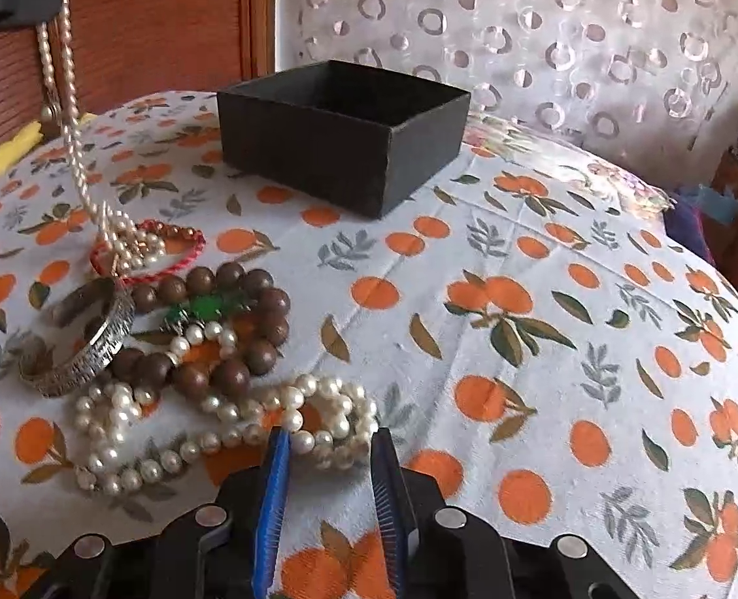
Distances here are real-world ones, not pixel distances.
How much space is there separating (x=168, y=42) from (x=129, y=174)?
94.7 cm

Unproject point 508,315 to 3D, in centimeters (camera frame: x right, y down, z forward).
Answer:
(6.7, 0.7, 18.3)

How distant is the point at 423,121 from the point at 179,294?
157mm

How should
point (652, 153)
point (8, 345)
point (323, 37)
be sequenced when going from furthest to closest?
1. point (323, 37)
2. point (652, 153)
3. point (8, 345)

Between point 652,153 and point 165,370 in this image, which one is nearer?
point 165,370

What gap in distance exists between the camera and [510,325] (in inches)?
7.05

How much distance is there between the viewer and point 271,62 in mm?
2039

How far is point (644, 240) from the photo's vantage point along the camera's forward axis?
26.4cm

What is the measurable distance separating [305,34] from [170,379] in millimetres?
2395

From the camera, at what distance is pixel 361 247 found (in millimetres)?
207

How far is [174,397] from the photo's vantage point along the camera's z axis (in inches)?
5.28

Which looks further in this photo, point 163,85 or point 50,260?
point 163,85

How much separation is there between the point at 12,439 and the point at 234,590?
0.128 metres

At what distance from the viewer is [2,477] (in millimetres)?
95

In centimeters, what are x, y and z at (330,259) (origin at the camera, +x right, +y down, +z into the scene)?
(-1.9, -2.0, 19.8)

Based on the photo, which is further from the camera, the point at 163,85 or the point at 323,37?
the point at 323,37

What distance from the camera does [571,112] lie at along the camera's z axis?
5.518 feet

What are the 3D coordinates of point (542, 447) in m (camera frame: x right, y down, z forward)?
(0.068, 0.055, 0.136)

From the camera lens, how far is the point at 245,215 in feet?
0.721

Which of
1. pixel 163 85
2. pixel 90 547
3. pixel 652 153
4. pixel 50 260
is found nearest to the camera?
pixel 90 547

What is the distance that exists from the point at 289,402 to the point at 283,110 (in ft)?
0.531

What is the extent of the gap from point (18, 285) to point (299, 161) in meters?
0.183

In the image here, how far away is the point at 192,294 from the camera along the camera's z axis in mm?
163
